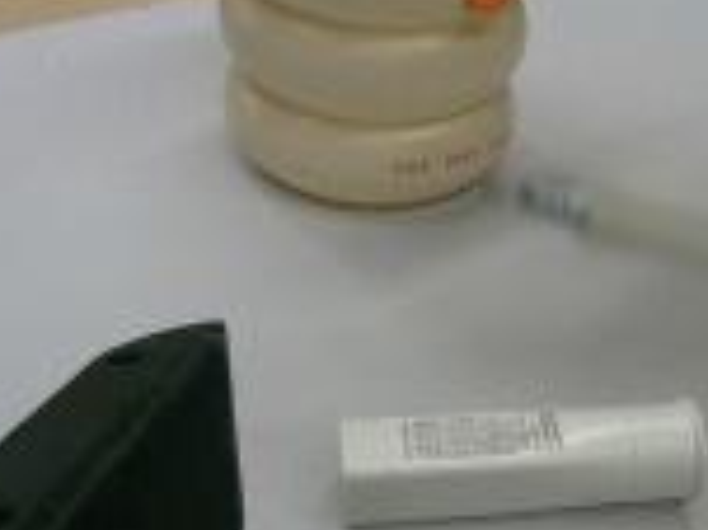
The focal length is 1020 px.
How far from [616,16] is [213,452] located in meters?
0.449

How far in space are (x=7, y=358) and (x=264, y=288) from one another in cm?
7.2

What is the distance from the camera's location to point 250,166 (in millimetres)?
370

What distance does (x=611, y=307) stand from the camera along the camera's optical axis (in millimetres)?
314

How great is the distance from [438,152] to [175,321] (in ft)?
0.326

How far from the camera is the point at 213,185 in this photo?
36.0 centimetres

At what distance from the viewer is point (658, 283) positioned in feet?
1.067

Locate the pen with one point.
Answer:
[640,222]

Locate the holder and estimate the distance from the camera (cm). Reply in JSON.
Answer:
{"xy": [363, 21], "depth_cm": 30.7}

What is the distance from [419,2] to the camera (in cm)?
30.1

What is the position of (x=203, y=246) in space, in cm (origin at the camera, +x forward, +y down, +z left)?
(33.2, -0.6, 4.5)

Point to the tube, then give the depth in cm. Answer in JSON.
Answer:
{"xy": [522, 461], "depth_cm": 23.6}

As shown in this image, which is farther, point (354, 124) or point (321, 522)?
point (354, 124)

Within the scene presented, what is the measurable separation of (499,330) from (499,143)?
0.268 feet

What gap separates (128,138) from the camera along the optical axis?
0.382 m

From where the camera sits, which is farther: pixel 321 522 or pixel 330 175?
pixel 330 175

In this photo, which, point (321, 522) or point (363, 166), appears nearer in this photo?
point (321, 522)

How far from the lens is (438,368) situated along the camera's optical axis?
29.0cm

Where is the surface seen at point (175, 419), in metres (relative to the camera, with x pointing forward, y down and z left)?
(0.087, 0.013, 0.014)

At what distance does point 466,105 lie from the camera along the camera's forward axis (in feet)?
1.091
